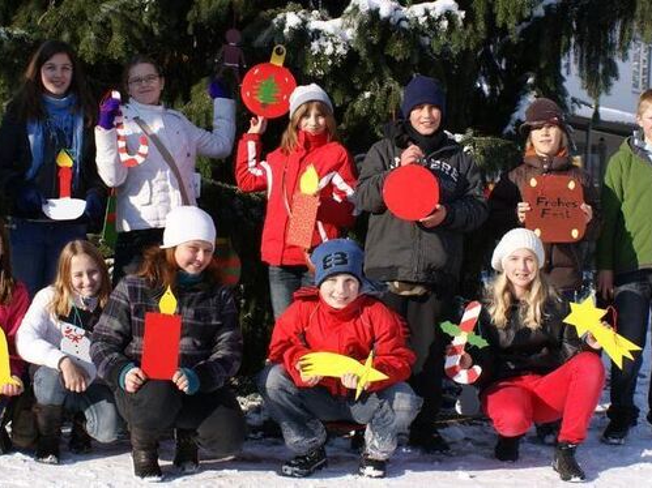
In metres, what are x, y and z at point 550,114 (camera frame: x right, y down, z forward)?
(1.03, -0.60, 4.57)

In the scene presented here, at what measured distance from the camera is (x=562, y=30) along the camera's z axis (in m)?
5.23

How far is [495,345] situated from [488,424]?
0.80m

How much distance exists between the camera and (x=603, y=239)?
4.78 m

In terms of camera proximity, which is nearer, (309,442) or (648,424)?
(309,442)

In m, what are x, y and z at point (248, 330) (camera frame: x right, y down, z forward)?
(-0.42, 0.47, 5.36)

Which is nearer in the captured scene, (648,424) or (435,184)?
(435,184)

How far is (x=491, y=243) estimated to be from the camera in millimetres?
5227

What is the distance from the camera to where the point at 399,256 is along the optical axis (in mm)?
4328

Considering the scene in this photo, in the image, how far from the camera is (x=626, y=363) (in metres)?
4.74

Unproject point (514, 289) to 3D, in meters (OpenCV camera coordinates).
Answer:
(0.82, 0.20, 4.34)

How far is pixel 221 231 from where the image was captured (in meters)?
5.08

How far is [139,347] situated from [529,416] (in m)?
1.63

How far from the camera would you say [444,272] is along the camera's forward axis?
171 inches

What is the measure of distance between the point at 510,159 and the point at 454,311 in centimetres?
88

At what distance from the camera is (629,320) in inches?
186

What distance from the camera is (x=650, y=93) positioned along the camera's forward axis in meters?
4.71

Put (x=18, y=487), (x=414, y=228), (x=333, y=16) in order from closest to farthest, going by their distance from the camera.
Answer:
(x=18, y=487), (x=414, y=228), (x=333, y=16)

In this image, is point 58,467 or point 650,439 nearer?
point 58,467

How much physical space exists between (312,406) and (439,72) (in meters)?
1.87

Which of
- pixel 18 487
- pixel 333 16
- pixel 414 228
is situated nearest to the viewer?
pixel 18 487

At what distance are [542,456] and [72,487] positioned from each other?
2.03 m

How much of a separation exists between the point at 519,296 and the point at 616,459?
0.82 metres
